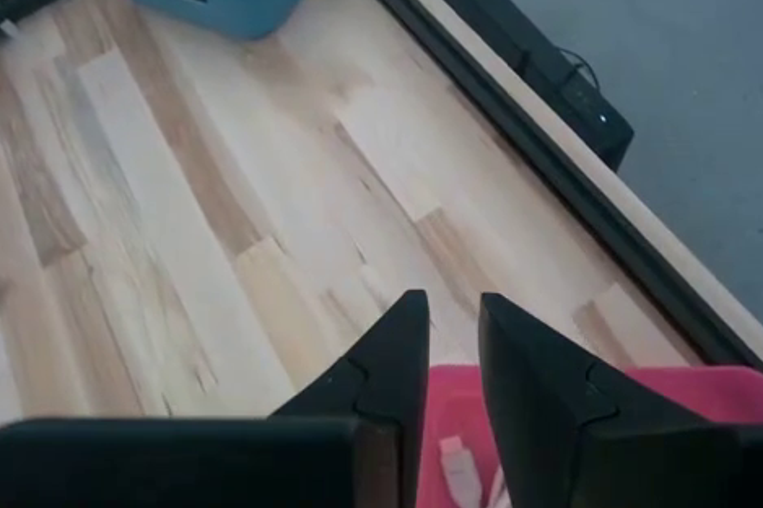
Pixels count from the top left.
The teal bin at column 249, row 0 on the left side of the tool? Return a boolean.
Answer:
true
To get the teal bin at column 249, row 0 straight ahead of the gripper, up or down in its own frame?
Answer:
up
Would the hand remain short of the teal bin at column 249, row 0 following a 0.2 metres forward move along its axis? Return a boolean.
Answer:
true
